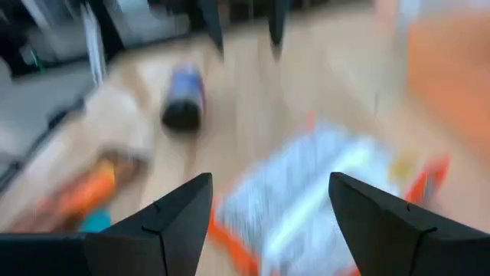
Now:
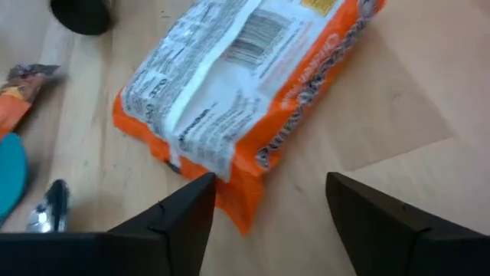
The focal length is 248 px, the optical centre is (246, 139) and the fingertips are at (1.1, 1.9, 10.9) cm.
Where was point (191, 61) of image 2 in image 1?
[290, 202]
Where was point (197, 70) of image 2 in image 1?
[294, 213]
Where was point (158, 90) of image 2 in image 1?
[260, 217]
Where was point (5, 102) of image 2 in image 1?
[100, 181]
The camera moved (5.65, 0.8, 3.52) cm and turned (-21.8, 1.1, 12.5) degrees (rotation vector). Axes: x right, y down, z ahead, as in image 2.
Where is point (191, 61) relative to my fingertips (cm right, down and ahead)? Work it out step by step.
In image 1: (290, 202)
Lens distortion: small
Without the rotation = (290, 202) rotated by (21.8, -1.1, -12.5) degrees = (287, 97)
Parallax in x = 287 − 191 = 96 px
Pixels from centre = 287 − 246 = 41 px
Depth = (focal length × move right − pixels from centre × move ahead) ÷ parallax = (248 × 5.65 − 41 × 3.52) ÷ 96 = (1401.2 − 144.32) ÷ 96 = 1256.88 ÷ 96 = 13.1 cm
Right of the camera = (x − centre x) × depth ÷ focal length = (191 − 246) × 13.1 ÷ 248 = -2.9 cm
Down from the camera = (y − centre y) × depth ÷ focal length = (61 − 139) × 13.1 ÷ 248 = -4.1 cm
From the fingertips = (right, down, depth) − fingertips = (-2.9, -4.1, 13.1) − (1.1, 1.9, 10.9) = (-4.0, -6.0, 2.2) cm
Between the fingers? no
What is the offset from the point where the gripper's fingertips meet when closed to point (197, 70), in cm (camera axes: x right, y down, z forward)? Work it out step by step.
In image 1: (294, 213)
Lens distortion: small
Without the rotation = (294, 213) rotated by (21.8, -1.1, -12.5) degrees = (292, 106)
Parallax in x = 292 − 197 = 95 px
Pixels from centre = 292 − 246 = 46 px
Depth = (focal length × move right − pixels from centre × move ahead) ÷ parallax = (248 × 5.65 − 46 × 3.52) ÷ 95 = (1401.2 − 161.92) ÷ 95 = 1239.28 ÷ 95 = 13.0 cm
Right of the camera = (x − centre x) × depth ÷ focal length = (197 − 246) × 13.0 ÷ 248 = -2.6 cm
Down from the camera = (y − centre y) × depth ÷ focal length = (70 − 139) × 13.0 ÷ 248 = -3.6 cm
From the fingertips = (right, down, depth) − fingertips = (-2.6, -3.6, 13.0) − (1.1, 1.9, 10.9) = (-3.7, -5.5, 2.1) cm
Between the fingers? no
